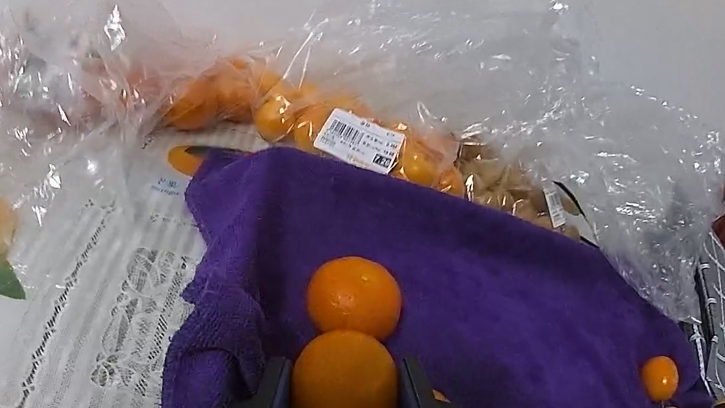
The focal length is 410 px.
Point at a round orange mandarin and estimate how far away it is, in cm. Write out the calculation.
Pixel: (354, 297)
Endpoints: (307, 291), (402, 302)
Span in the image = √((402 − 307)² + (302 − 291)²) = 96 px
Actual span ≈ 4.1 cm
Depth = focal length × actual span ÷ span in the image = 410 × 4.1 ÷ 96 = 17.5 cm
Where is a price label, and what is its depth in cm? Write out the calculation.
Pixel: (361, 140)
Endpoints: (323, 125), (397, 158)
Span in the image = √((397 − 323)² + (158 − 125)²) = 81 px
Actual span ≈ 5.9 cm
Depth = focal length × actual span ÷ span in the image = 410 × 5.9 ÷ 81 = 29.9 cm
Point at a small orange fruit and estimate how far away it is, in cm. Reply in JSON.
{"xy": [660, 377], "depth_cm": 20.9}
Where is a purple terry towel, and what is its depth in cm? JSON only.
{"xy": [517, 309], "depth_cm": 24.1}
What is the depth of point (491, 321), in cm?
22.4
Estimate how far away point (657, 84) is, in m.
0.36
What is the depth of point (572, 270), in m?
0.27
